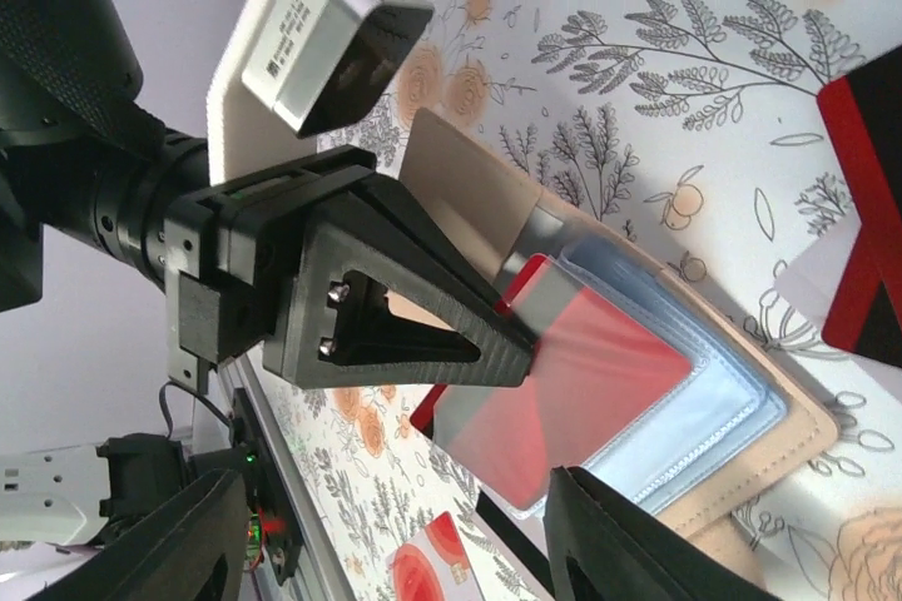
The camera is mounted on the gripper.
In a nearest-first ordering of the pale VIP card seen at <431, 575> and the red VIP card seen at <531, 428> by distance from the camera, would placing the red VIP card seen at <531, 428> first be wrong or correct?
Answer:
correct
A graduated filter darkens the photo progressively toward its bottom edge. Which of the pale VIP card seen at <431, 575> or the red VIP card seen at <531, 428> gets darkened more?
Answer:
the pale VIP card
